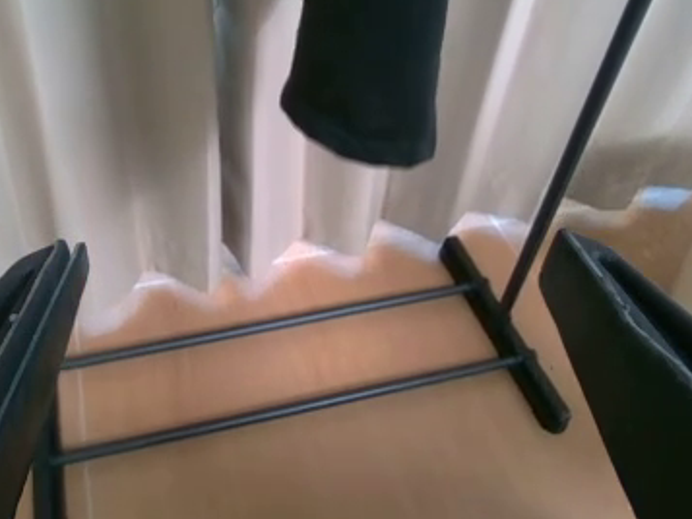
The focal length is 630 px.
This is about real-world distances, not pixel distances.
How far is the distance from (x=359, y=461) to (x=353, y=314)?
0.282m

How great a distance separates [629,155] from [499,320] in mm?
436

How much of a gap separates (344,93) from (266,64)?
50.8cm

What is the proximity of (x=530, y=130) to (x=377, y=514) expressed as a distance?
0.711m

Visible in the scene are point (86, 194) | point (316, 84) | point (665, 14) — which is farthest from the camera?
point (665, 14)

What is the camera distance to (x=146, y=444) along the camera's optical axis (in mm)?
903

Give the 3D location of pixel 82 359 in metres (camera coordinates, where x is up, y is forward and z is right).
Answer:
(-0.163, 0.990, -0.433)

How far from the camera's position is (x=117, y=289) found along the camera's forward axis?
1060 mm

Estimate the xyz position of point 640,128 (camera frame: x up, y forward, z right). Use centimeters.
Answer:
(23.6, 123.9, 52.6)

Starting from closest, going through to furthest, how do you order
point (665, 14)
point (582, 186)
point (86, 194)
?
1. point (86, 194)
2. point (665, 14)
3. point (582, 186)

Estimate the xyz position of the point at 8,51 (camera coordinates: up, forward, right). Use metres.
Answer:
(0.247, 0.713, -0.399)

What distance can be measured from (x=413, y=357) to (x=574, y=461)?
284 millimetres

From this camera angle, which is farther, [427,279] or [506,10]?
[427,279]

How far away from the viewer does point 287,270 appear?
119.9cm

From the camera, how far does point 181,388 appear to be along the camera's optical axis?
3.254 ft

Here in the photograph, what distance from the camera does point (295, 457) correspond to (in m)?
0.931

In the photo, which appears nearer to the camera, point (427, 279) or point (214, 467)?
point (214, 467)

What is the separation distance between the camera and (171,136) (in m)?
0.890

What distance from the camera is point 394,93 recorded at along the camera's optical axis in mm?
389

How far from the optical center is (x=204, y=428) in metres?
0.932

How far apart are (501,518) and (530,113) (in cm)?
67.4

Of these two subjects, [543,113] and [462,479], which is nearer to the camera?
[462,479]

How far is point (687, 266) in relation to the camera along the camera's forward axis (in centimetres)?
111.3
